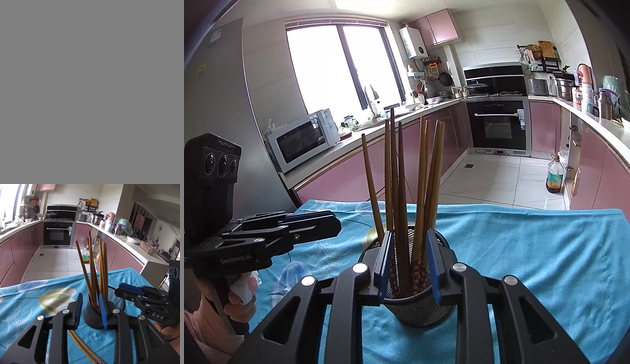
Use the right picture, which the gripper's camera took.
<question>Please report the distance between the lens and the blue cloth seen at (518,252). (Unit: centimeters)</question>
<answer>20.4</answer>
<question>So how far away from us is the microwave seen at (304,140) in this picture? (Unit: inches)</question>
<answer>33.1</answer>
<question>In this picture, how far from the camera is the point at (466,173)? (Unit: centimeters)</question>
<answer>190.1</answer>
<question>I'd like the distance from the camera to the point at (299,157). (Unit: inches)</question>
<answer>33.5</answer>
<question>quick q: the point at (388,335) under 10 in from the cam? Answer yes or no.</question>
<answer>Yes.</answer>
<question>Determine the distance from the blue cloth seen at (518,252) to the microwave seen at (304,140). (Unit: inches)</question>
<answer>42.6</answer>
